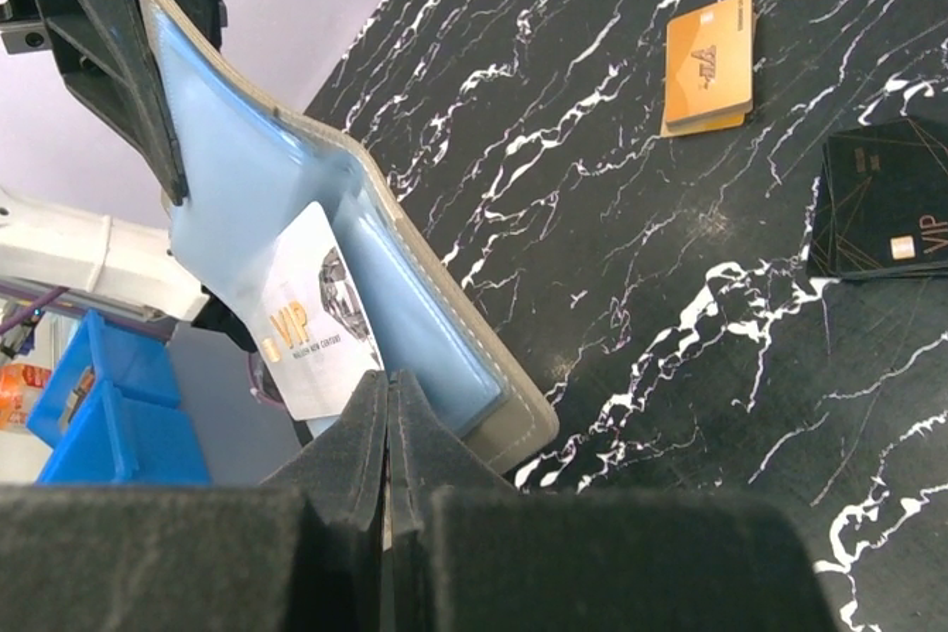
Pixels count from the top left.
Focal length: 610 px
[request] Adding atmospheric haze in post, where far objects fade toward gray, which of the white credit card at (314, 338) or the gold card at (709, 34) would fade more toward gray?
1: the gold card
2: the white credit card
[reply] 1
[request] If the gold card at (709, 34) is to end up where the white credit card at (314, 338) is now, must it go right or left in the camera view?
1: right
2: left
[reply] 2
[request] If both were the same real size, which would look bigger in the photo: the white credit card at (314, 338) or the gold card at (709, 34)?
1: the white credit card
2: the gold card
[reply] 1
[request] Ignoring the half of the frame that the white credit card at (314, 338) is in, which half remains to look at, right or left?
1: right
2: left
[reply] 1
